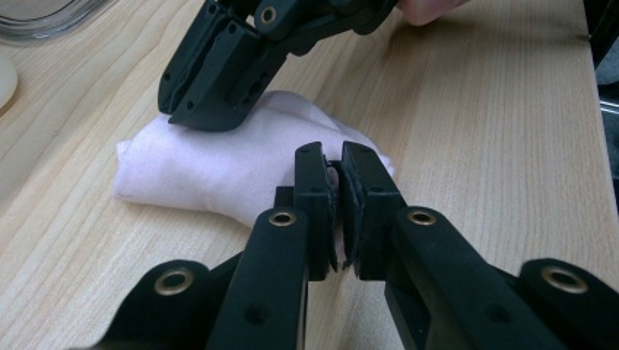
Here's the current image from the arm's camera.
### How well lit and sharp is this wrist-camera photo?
The photo is adequately lit and fairly clear, though a little soft and grainy.

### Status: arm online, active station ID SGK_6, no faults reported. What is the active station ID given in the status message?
SGK_6

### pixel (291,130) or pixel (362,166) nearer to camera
Pixel (362,166).

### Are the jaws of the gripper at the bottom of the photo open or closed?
Nearly closed

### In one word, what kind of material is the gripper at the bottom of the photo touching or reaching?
Fabric

